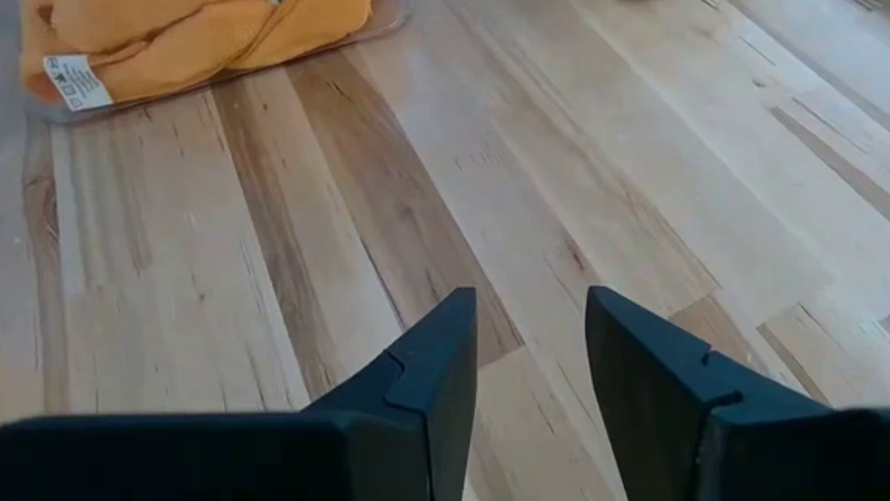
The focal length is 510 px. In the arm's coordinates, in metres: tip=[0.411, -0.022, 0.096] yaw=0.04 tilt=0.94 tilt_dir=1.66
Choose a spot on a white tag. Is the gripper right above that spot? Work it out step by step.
White tag: at (78, 83)
Where the gripper would land: (537, 416)
Gap right in the image ≈ -0.241 m
Gap up in the image ≈ 0.166 m
Image right, in the arm's axes = (cos(yaw), sin(yaw)) = (cos(0.04), sin(0.04)) = (0.999, 0.040)
Image up, in the arm's axes = (-sin(yaw), cos(yaw)) = (-0.040, 0.999)
Move = gap right * image right + gap up * image up = -0.241 * (0.999, 0.040) + 0.166 * (-0.040, 0.999) = (-0.247, 0.156) m
New position = tip + move = (0.411, -0.022) + (-0.247, 0.156) = (0.164, 0.134) m
Length of the move = sqrt((-0.247)^2 + 0.156^2) = 0.292 m
Lined up (within 0.02 m)? 0.292 >= 0.02, so no
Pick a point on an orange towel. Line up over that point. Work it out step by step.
Orange towel: at (178, 24)
Where the gripper would land: (537, 416)
Gap right in the image ≈ -0.183 m
Gap up in the image ≈ 0.190 m
Image right, in the arm's axes = (cos(yaw), sin(yaw)) = (cos(0.04), sin(0.04)) = (0.999, 0.040)
Image up, in the arm's axes = (-sin(yaw), cos(yaw)) = (-0.040, 0.999)
Move = gap right * image right + gap up * image up = -0.183 * (0.999, 0.040) + 0.190 * (-0.040, 0.999) = (-0.190, 0.182) m
New position = tip + move = (0.411, -0.022) + (-0.190, 0.182) = (0.221, 0.160) m
Length of the move = sqrt((-0.190)^2 + 0.182^2) = 0.263 m
Lined up already (within 0.02 m)? 0.263 >= 0.02, so no
